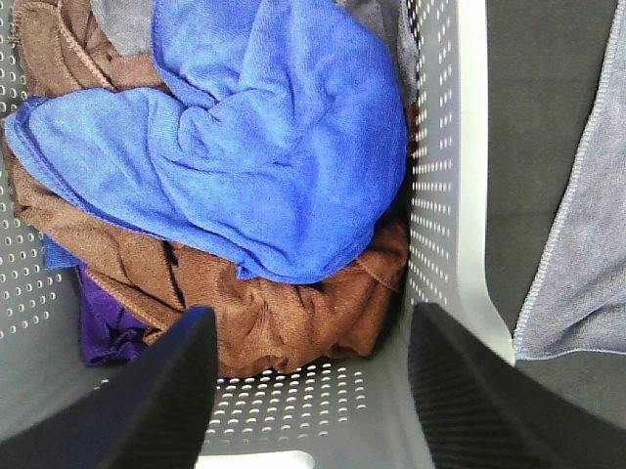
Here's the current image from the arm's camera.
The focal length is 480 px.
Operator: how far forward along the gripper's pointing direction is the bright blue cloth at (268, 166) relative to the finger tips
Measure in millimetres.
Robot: 181 millimetres or so.
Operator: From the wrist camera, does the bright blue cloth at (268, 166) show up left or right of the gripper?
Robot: Should be left.
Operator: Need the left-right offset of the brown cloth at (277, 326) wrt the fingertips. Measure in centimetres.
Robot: I'd say 1.8 centimetres left.
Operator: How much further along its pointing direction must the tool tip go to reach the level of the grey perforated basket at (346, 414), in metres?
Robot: About 0.103 metres, forward only.
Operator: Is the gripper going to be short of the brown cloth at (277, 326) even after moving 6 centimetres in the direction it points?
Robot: yes
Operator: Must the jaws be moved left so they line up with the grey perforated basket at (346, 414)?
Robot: no
